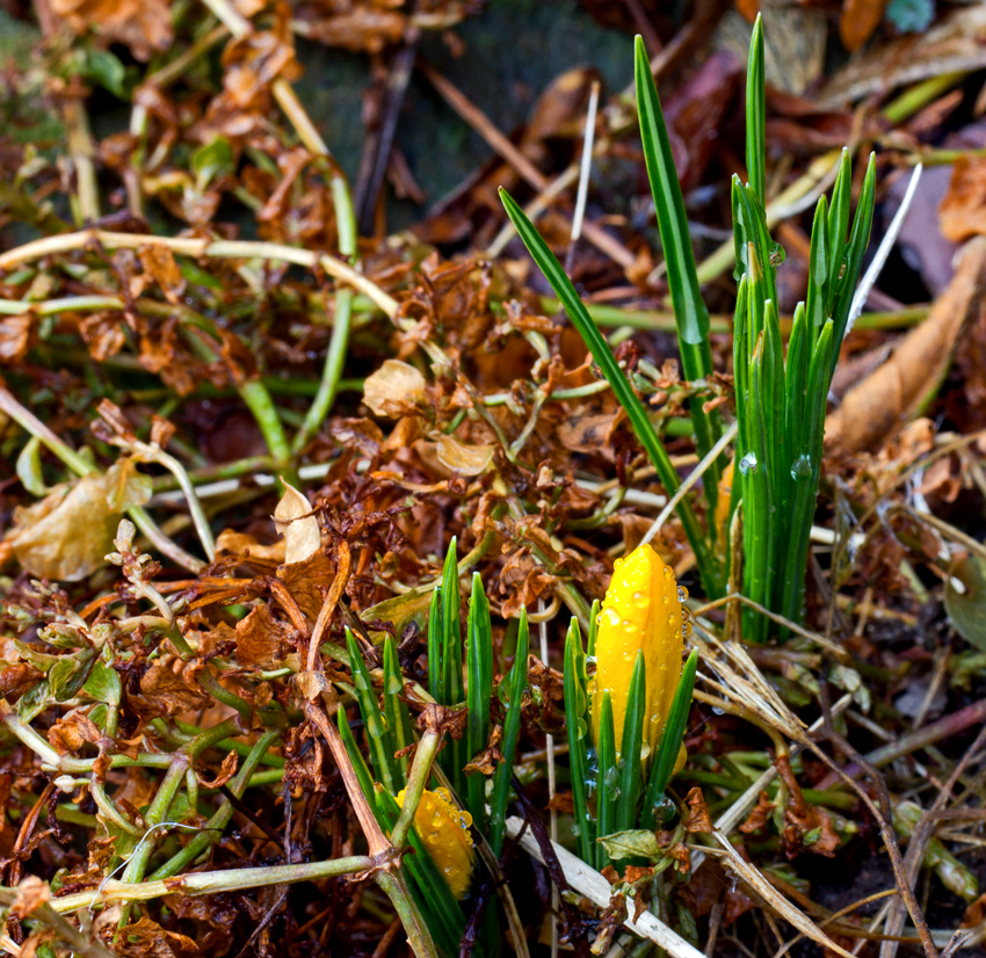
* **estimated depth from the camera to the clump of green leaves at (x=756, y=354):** 19 centimeters
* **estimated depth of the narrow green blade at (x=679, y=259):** 21 centimeters
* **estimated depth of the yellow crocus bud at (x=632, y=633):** 19 centimeters
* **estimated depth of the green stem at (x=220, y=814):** 20 centimeters
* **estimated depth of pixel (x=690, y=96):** 36 centimeters
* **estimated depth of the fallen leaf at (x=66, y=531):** 24 centimeters
